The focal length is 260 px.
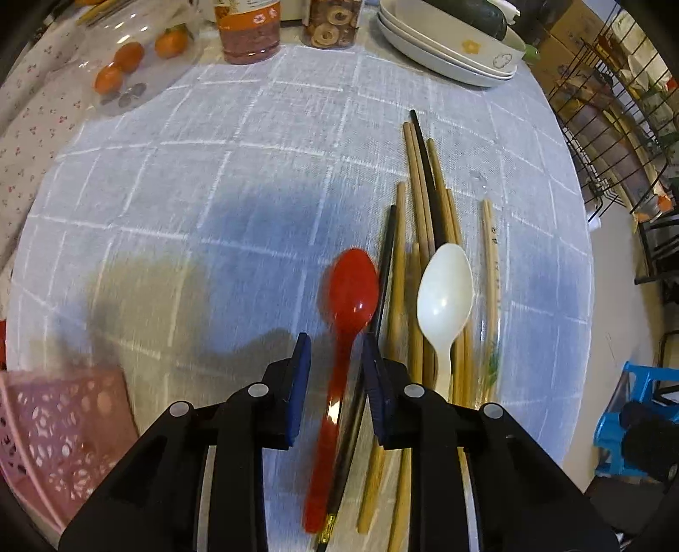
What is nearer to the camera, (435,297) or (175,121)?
(435,297)

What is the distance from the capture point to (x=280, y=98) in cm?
16.3

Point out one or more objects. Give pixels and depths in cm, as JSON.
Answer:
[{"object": "black chopstick", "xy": [384, 272], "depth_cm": 14.8}, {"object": "table", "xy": [255, 178], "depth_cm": 14.8}, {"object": "red spoon", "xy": [346, 340], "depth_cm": 13.7}]

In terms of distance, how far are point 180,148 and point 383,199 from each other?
148 millimetres

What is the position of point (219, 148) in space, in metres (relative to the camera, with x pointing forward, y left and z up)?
(0.149, 0.081, 0.088)

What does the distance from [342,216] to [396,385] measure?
0.335ft

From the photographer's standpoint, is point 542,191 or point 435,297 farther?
point 542,191

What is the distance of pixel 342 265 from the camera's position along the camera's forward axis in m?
0.142

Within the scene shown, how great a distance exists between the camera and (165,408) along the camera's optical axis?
4.55 inches

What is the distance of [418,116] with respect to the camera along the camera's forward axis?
176 mm

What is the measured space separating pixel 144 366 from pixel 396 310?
0.508 feet

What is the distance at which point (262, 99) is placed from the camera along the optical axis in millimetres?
160

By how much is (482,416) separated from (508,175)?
204 millimetres

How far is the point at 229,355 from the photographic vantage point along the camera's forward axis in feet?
0.421

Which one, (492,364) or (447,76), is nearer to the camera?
(492,364)

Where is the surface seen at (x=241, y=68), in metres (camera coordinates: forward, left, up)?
(0.166, 0.088, 0.188)

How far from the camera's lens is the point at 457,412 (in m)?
0.070

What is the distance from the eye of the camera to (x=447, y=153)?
17.2cm
